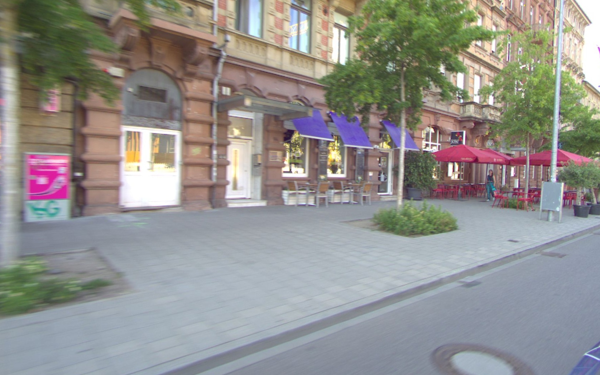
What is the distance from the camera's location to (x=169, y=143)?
10158mm

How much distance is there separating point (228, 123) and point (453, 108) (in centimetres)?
1402

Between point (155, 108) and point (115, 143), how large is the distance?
147 cm

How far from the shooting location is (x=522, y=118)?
14.8m

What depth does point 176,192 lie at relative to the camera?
10.4 meters

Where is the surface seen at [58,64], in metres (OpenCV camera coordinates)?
(-3.35, -1.64, 4.99)

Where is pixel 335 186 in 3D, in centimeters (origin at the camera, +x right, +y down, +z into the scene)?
(141, -4, 1398)

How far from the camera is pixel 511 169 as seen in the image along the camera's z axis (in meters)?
26.8

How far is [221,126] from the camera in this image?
11.1 m

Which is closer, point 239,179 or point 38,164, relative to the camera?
point 38,164

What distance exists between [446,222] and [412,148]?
364 inches

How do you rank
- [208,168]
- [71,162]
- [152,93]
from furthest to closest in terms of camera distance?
[208,168]
[152,93]
[71,162]

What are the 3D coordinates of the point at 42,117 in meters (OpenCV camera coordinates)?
(-5.72, -1.50, 8.04)

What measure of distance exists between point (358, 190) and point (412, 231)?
6229 mm

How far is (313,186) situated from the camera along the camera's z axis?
13.8m

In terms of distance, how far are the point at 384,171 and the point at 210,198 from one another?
9.43 metres

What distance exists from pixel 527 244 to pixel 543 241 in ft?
2.20

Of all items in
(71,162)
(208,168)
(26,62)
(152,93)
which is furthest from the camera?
(208,168)

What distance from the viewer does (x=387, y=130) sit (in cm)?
1650

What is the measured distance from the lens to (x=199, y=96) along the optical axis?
33.5 ft

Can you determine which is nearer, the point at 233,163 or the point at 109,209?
the point at 109,209

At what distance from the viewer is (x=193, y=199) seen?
10.4 m

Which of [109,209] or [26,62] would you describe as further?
[109,209]
